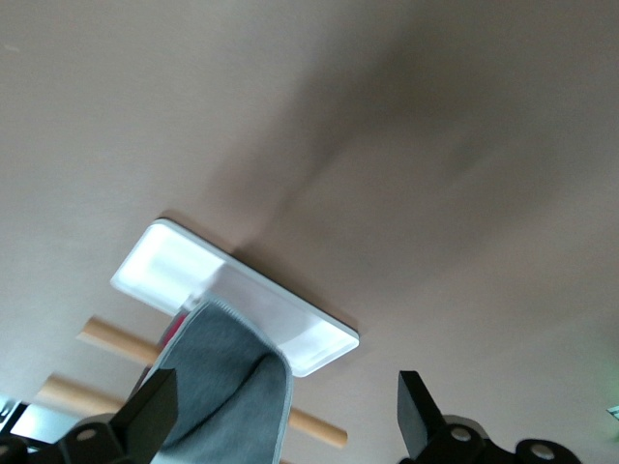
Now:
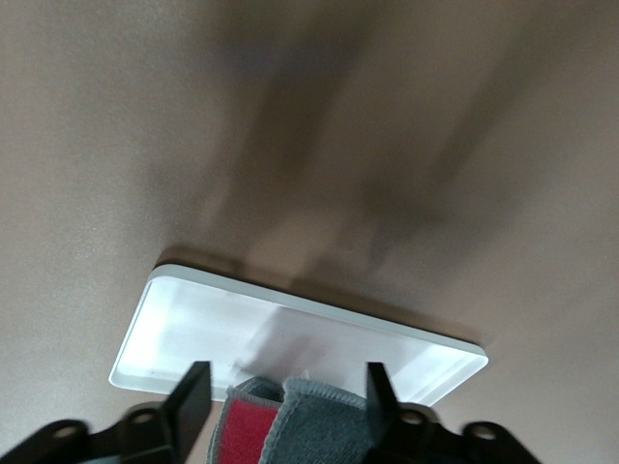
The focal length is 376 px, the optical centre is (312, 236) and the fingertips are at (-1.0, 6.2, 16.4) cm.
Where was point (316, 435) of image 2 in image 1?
[215, 329]
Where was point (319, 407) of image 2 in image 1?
[220, 314]
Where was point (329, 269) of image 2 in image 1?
[258, 249]
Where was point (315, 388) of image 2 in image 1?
[220, 302]
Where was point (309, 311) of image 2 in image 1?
[243, 272]
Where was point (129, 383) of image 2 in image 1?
[122, 288]
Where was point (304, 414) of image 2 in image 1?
[209, 314]
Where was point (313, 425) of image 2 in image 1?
[215, 323]
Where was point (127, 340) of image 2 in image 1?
[127, 259]
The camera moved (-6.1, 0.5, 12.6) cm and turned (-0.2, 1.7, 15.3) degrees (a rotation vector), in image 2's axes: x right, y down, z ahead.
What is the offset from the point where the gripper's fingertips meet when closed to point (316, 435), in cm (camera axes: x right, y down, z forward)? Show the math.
Same point in image 1: (215, 329)
Lens distortion: small
Corrected for the turn = (215, 329) rotated by (0.2, -1.7, -15.3) degrees = (231, 352)
Shift in x = 231 - 316 = -85 px
Pixels from centre = 231 - 312 = -81 px
Depth = (focal length · move right - pixels from centre · move ahead) / shift = (376 · (-6.1) - (-81) · 12.6) / (-85) = (-2293.6 - (-1020.6)) / (-85) = -1273 / (-85) = 15.0 cm
Right of the camera = (x - centre x) · depth / focal length = (316 - 312) · 15.0 / 376 = 0.2 cm
Down from the camera = (y - centre y) · depth / focal length = (435 - 236) · 15.0 / 376 = 7.9 cm
From the fingertips = (right, down, depth) - fingertips = (0.2, 7.9, 15.0) - (-1.0, 6.2, 16.4) = (1.2, 1.7, -1.4) cm
Between the fingers? maybe
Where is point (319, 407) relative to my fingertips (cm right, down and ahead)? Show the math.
Same point in image 1: (220, 314)
Lens distortion: small
Corrected for the turn = (220, 314) rotated by (0.2, -1.7, -15.3) degrees = (232, 336)
Shift in x = 232 - 319 = -87 px
Pixels from centre = 232 - 312 = -80 px
Depth = (focal length · move right - pixels from centre · move ahead) / shift = (376 · (-6.1) - (-80) · 12.6) / (-87) = (-2293.6 - (-1008)) / (-87) = -1285.6 / (-87) = 14.8 cm
Right of the camera = (x - centre x) · depth / focal length = (319 - 312) · 14.8 / 376 = 0.3 cm
Down from the camera = (y - centre y) · depth / focal length = (407 - 236) · 14.8 / 376 = 6.7 cm
From the fingertips = (right, down, depth) - fingertips = (0.3, 6.7, 14.8) - (-1.0, 6.2, 16.4) = (1.3, 0.5, -1.6) cm
Between the fingers? yes
